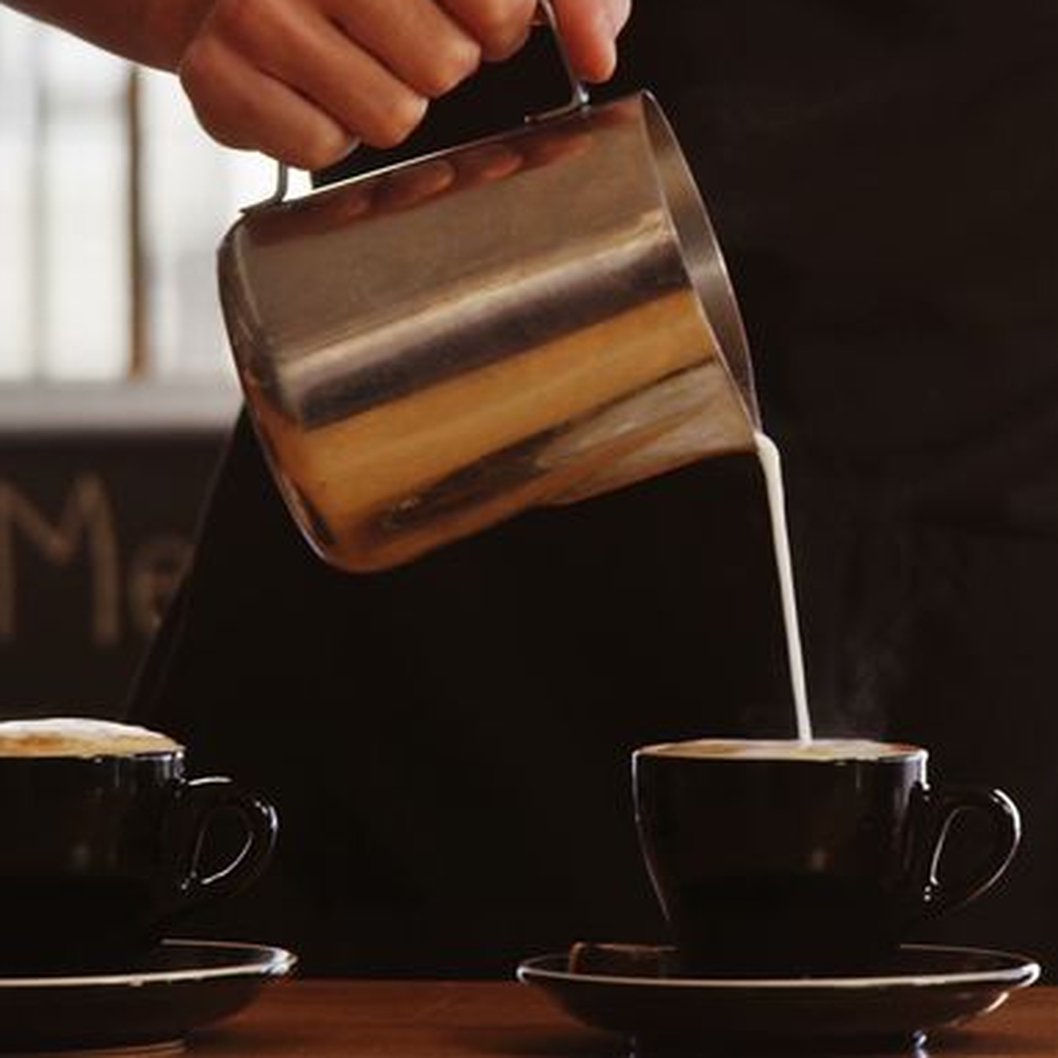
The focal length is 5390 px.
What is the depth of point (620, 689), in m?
1.88
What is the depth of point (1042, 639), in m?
1.92
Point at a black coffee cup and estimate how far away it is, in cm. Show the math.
Pixel: (808, 849)
Endpoints: (639, 849), (1015, 849)
Size in the image = 1015 - 639 = 376 px
Real size ≈ 10.3 cm
Depth = focal length · real size / size in the image = 5390 · 10.3 / 376 = 147.7 cm
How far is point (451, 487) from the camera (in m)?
1.60
